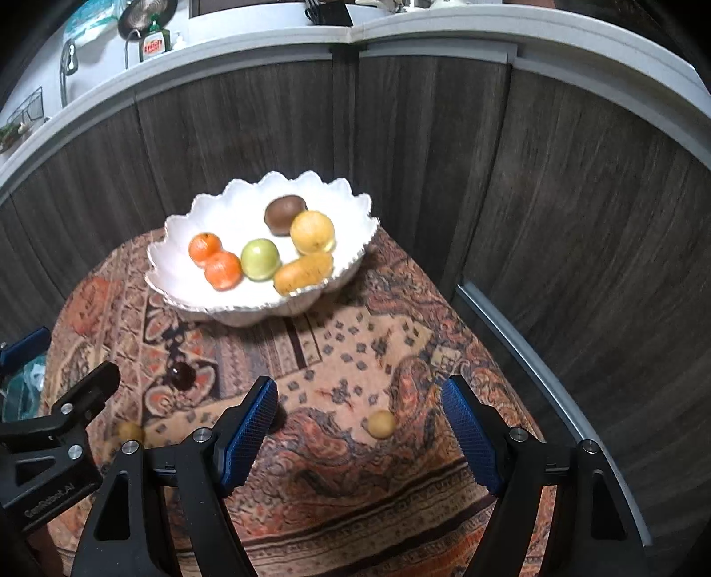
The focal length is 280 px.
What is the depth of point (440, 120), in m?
0.30
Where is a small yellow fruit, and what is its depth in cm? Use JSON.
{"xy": [312, 231], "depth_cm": 30.1}
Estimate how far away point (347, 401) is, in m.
0.22
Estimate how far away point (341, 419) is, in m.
0.21
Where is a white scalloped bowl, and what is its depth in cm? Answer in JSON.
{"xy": [233, 215], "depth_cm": 36.8}
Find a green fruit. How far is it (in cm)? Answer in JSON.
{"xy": [260, 261], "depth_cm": 28.6}
